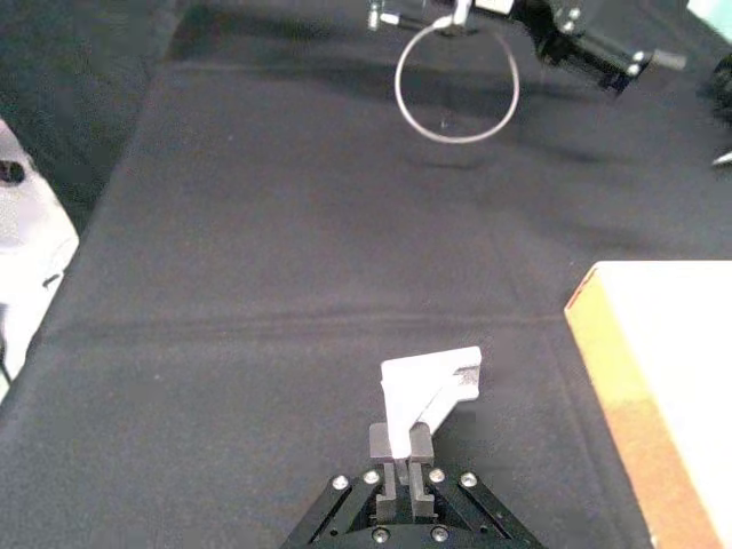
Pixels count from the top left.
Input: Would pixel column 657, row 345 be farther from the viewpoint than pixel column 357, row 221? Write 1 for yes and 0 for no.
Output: 0
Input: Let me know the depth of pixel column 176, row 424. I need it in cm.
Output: Roughly 19.6 cm.
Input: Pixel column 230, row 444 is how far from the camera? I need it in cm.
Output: I'd estimate 19.3 cm.
